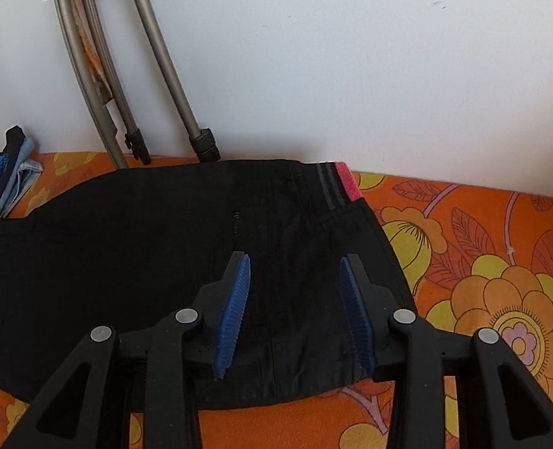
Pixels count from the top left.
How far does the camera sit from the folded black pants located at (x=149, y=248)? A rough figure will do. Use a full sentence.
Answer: The camera sees the folded black pants located at (x=149, y=248) at a depth of 23 cm.
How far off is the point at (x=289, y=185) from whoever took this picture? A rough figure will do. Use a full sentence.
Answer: The photo places the point at (x=289, y=185) at a depth of 25 cm.
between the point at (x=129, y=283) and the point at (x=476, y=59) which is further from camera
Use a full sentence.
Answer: Comparing the point at (x=476, y=59) and the point at (x=129, y=283), the more distant object is the point at (x=129, y=283).
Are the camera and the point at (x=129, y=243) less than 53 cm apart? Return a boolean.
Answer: true
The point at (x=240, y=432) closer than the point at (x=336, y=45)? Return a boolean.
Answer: true
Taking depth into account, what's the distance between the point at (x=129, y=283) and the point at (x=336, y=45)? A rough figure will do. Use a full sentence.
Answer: The actual distance between the point at (x=129, y=283) and the point at (x=336, y=45) is close to 25 cm.
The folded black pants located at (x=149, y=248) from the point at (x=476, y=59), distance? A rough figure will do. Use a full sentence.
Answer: Taking depth into account, the folded black pants located at (x=149, y=248) and the point at (x=476, y=59) are 30 cm apart.
